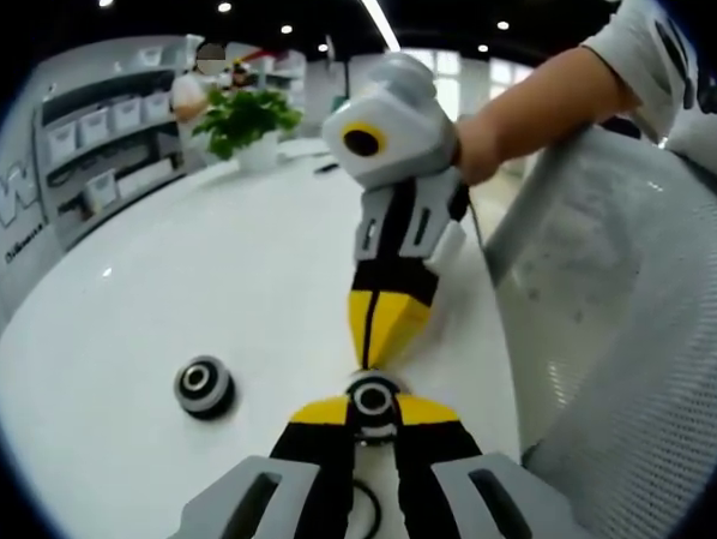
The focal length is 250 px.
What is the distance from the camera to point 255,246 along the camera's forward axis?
0.999 ft

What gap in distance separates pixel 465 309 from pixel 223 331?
203 millimetres

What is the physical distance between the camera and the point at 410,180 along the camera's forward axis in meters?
0.17

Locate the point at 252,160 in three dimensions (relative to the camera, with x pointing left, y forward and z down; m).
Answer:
(0.334, 0.700, -0.344)

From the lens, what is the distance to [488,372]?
0.14 meters

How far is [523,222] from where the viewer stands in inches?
9.25

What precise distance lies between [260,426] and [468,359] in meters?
0.14

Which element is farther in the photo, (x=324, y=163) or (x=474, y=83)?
(x=474, y=83)

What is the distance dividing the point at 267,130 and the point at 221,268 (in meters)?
0.60

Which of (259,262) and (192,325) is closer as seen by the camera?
(192,325)

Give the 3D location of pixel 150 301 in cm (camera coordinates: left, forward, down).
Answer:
(24.0, 21.9, 3.4)

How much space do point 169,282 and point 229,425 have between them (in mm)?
213

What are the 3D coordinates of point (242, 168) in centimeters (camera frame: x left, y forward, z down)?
(37.8, 72.6, -33.0)

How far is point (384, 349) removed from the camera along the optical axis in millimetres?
137

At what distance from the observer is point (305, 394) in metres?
0.14

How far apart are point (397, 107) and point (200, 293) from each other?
24.3 centimetres

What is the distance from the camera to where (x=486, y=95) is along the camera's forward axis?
10.933ft

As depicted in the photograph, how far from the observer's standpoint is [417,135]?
5.05 inches

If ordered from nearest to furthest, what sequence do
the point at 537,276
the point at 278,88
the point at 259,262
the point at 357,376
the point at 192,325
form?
the point at 357,376 → the point at 192,325 → the point at 537,276 → the point at 259,262 → the point at 278,88

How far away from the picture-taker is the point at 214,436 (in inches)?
4.42

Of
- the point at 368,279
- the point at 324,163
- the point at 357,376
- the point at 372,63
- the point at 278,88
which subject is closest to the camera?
the point at 357,376

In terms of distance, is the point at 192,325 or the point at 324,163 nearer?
the point at 192,325

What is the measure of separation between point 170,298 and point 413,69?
11.84 inches
